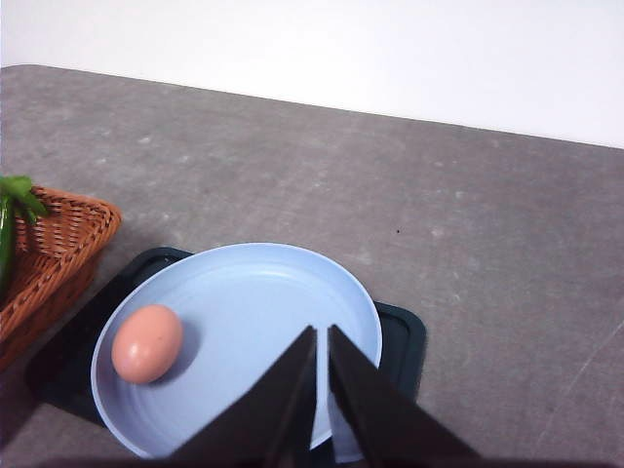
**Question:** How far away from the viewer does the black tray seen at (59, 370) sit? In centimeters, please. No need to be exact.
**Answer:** 32cm

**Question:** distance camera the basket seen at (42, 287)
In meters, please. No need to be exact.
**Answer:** 0.30m

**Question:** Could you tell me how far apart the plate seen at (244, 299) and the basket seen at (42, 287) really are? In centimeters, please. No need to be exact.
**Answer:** 14cm

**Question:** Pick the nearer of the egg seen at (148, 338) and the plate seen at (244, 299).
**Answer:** the egg

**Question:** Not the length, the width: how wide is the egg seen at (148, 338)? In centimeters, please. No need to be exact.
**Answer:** 4cm

